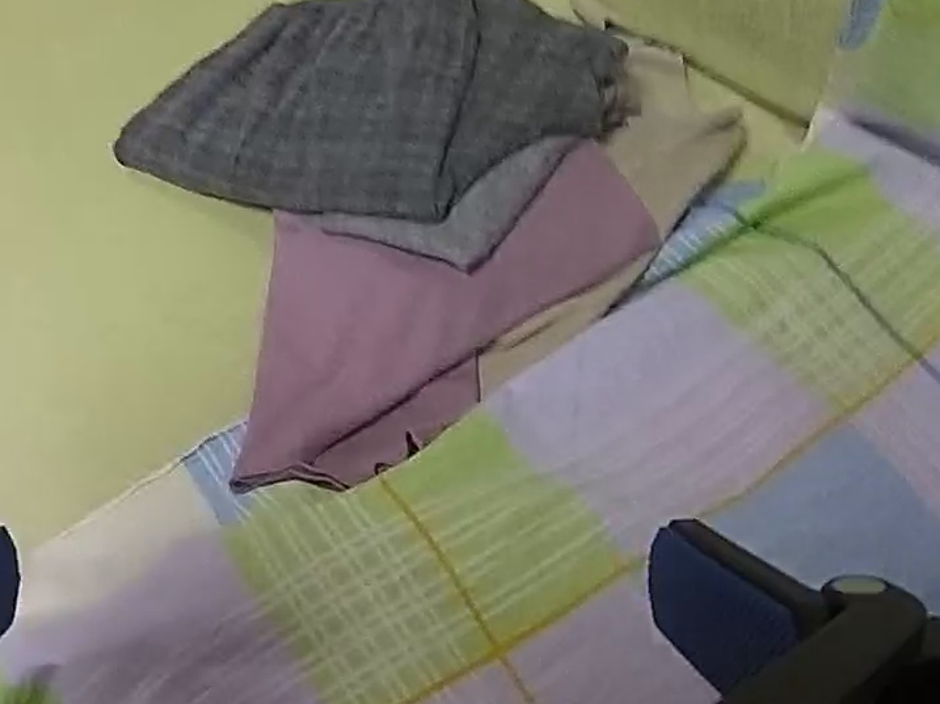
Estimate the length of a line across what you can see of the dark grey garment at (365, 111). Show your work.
True span ≈ 32.4 cm
Edges: (129, 165), (626, 52)
Apparent span = √((626 − 129)² + (165 − 52)²) = 510 px
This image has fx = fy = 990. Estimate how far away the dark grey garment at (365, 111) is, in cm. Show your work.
Depth = focal length × true span ÷ apparent span = 990 × 32.4 ÷ 510 = 62.9 cm
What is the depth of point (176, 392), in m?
0.542
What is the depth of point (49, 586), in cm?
44.9
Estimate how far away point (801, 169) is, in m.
0.523
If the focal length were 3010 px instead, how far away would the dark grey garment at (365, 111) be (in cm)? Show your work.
Depth = focal length × true span ÷ apparent span = 3010 × 32.4 ÷ 510 = 191.2 cm
